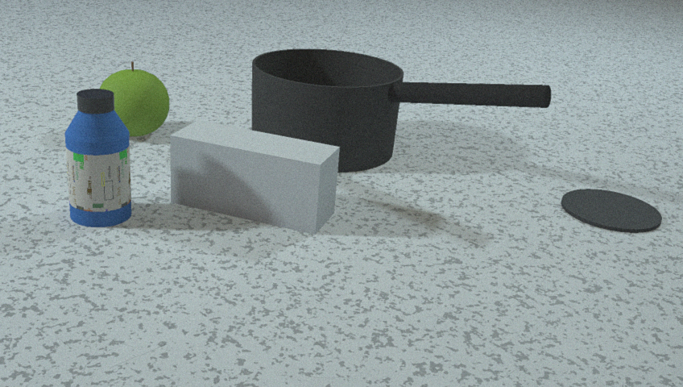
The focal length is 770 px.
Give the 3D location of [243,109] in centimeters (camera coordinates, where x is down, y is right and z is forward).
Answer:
(-11.0, -12.8, 101.1)

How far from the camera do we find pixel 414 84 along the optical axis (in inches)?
31.91

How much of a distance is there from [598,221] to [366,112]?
0.258m

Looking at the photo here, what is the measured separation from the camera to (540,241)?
71.3 centimetres

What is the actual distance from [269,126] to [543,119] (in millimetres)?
433

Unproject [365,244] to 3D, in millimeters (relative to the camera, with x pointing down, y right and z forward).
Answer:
(45, 21, 679)

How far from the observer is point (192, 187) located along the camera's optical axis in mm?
714

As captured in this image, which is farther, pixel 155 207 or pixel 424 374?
pixel 155 207

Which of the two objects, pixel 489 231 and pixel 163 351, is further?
pixel 489 231

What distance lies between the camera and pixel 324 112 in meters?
0.800

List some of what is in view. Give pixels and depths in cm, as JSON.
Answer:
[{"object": "pot", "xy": [357, 107], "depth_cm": 80.5}, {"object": "coaster", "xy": [611, 210], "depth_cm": 78.3}, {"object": "block", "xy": [254, 175], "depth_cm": 68.8}, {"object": "bottle", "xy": [98, 162], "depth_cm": 64.6}]

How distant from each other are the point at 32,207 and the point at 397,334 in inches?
14.12

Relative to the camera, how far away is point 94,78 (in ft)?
3.566

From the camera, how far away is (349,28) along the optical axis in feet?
5.113

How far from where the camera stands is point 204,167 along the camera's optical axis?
0.702 meters

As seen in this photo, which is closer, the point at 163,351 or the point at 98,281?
the point at 163,351

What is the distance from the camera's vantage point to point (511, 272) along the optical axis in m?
0.653

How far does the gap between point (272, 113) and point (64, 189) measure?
0.224 m
